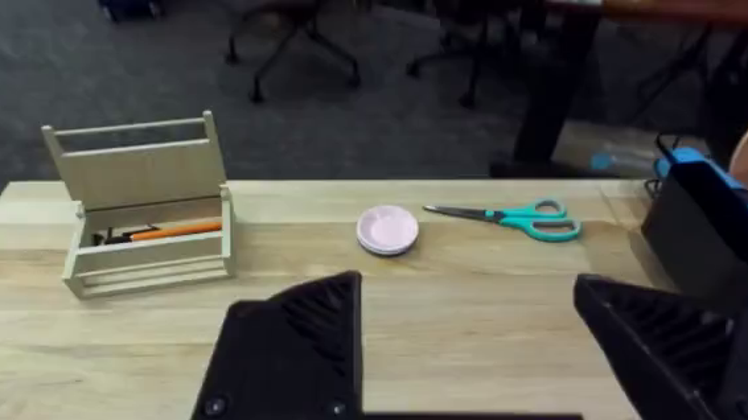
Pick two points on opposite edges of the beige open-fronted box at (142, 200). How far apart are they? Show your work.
Actual size: about 18.7 cm
Edge pixels: (78, 210), (228, 189)
Size in the image = sqrt((228 - 78)^2 + (210 - 189)^2) = 151 px
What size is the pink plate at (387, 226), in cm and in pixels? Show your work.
Actual size: about 8.0 cm
Edge pixels: (357, 229), (418, 229)
Size in the image = 418 - 357 = 61 px
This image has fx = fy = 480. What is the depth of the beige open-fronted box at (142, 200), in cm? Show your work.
Distance from the camera = focal length * actual size / size in the image = 480 * 18.7 / 151 = 59.4 cm
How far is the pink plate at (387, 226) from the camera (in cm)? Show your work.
Distance from the camera = focal length * actual size / size in the image = 480 * 8.0 / 61 = 63.0 cm
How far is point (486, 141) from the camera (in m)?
2.233
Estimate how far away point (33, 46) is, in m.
2.806
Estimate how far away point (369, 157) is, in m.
2.145
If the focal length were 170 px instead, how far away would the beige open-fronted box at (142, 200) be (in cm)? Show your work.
Distance from the camera = focal length * actual size / size in the image = 170 * 18.7 / 151 = 21.1 cm
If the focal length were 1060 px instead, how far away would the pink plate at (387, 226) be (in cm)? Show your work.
Distance from the camera = focal length * actual size / size in the image = 1060 * 8.0 / 61 = 139.0 cm
